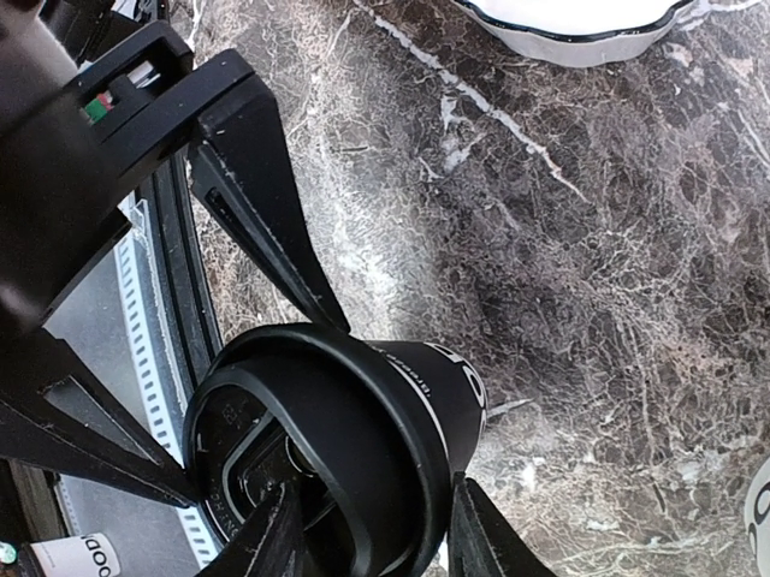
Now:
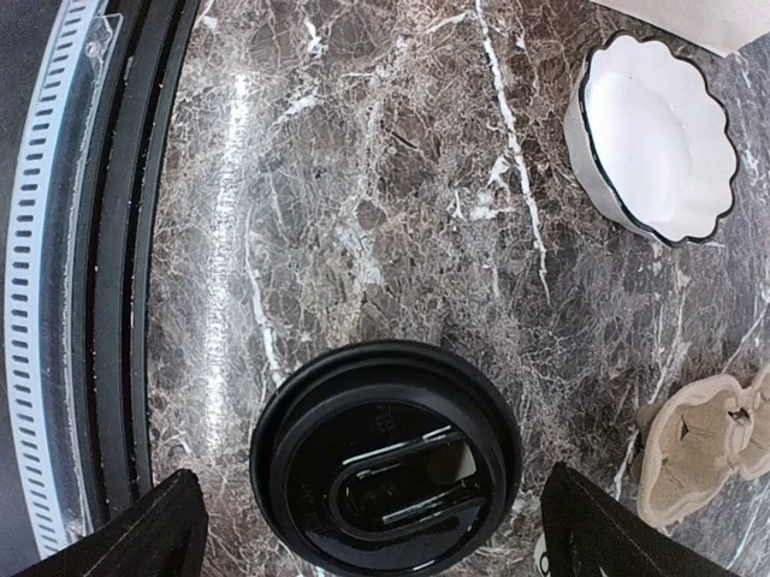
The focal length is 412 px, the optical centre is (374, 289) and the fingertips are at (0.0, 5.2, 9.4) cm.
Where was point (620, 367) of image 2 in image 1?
[734, 220]
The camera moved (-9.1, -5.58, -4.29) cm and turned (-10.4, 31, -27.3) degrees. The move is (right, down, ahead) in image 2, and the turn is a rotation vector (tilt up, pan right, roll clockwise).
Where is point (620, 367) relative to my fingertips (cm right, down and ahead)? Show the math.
Match in image 1: (734, 220)
Lens distortion: too large to triangulate
Depth ≈ 24.3 cm
Right of the camera ≈ 16.8 cm
Down from the camera ≈ 5.3 cm
Offset = (right, down, depth) - fingertips = (16.8, 5.3, 24.3) - (0.0, 5.2, 9.4) = (16.8, 0.1, 14.9) cm
Would closing now pinch that exact spot? no
